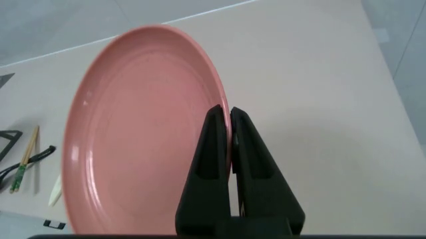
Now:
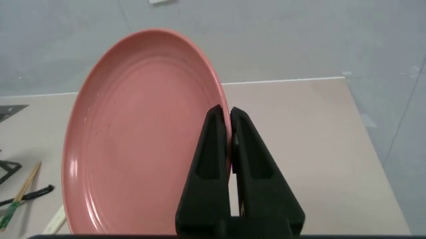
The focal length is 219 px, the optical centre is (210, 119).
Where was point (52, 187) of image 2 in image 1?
[53, 148]
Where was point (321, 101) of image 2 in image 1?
[320, 15]
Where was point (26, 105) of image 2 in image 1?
[13, 74]
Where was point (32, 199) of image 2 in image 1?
[38, 161]
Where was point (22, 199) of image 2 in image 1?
[29, 162]
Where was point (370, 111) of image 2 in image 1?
[380, 22]
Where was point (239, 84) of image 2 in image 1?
[228, 12]
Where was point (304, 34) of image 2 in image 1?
out of view
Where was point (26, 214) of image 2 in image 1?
[36, 174]
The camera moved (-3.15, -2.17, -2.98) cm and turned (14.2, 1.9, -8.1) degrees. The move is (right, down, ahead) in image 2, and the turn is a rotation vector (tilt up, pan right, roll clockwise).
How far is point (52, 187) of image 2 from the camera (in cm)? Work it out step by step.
Same point in image 1: (53, 148)
Lens distortion: small
Without the rotation = (53, 148) rotated by (-14.2, -1.9, 8.1) degrees = (26, 182)
Parallax in x = 26 - 52 = -26 px
Pixels from centre = 26 - 210 = -184 px
Depth = (focal length · move right - pixels from centre · move ahead) / parallax = (219 · (-3.15) - (-184) · (-2.98)) / (-26) = (-689.85 - 548.32) / (-26) = -1238.17 / (-26) = 47.6 cm
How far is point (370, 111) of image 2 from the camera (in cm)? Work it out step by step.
Same point in image 1: (380, 22)
Lens distortion: small
Without the rotation = (380, 22) rotated by (-14.2, -1.9, 8.1) degrees = (366, 105)
Parallax in y = 105 - 111 = -6 px, too small to triangulate
Estimated depth ≈ 62.0 cm
